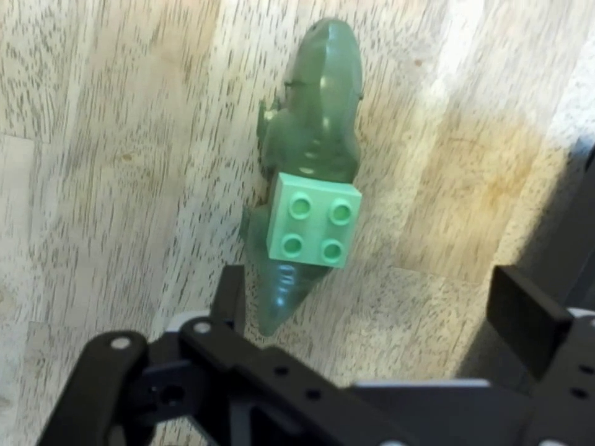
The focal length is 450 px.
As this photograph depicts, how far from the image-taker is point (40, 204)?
227 mm

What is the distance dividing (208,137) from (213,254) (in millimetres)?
64

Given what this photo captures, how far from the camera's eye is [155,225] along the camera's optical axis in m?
0.241

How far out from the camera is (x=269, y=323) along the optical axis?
0.793 ft

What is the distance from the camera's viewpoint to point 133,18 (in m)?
0.208

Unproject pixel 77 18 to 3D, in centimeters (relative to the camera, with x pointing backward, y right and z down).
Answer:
(-20.4, -10.0, -9.3)

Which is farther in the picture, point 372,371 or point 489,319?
point 372,371

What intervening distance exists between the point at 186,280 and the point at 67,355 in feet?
0.264

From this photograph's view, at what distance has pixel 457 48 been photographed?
238 millimetres

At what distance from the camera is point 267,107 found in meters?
0.231

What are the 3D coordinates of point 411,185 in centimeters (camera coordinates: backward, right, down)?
(-26.0, 6.4, -2.1)

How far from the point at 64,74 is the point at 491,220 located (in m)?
0.244

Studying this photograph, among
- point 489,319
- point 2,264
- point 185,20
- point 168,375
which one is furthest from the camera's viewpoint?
point 2,264

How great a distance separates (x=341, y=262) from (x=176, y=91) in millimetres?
117

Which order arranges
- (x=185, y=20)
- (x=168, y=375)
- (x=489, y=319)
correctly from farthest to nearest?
(x=185, y=20), (x=489, y=319), (x=168, y=375)

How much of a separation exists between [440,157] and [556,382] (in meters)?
0.184

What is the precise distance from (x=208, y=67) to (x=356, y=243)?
0.412 ft

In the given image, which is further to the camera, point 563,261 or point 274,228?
point 563,261

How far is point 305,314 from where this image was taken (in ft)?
0.905

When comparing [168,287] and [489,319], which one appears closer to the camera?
[489,319]

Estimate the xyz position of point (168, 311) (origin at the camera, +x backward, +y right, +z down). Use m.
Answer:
(-0.258, -0.074, 0.051)

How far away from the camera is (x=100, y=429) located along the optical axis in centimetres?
8.1

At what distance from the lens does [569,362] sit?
95 mm
